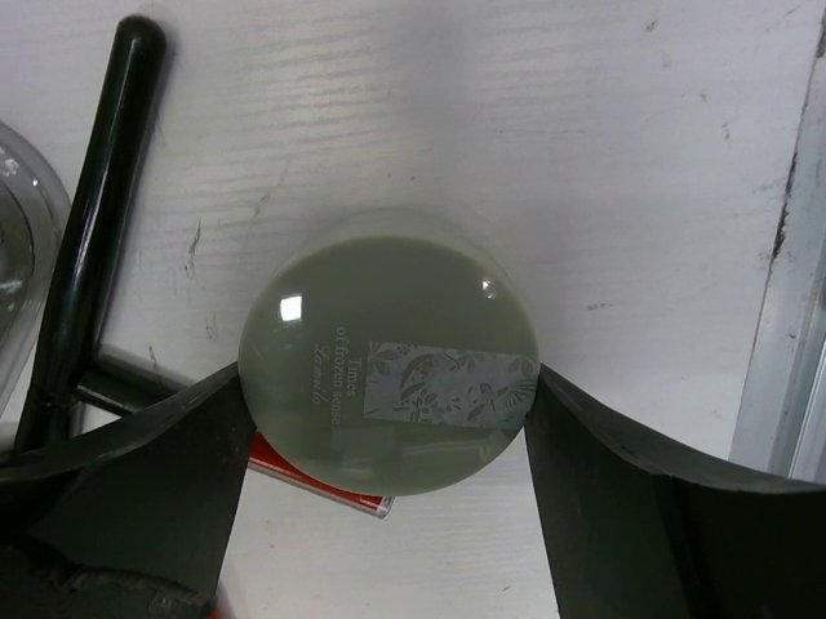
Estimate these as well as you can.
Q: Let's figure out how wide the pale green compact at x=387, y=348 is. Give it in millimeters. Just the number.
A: 73
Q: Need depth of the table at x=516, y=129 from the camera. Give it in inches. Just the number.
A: 5.1
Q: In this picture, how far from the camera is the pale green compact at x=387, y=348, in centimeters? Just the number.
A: 12.1
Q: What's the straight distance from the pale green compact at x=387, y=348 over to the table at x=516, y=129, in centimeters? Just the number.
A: 6.5
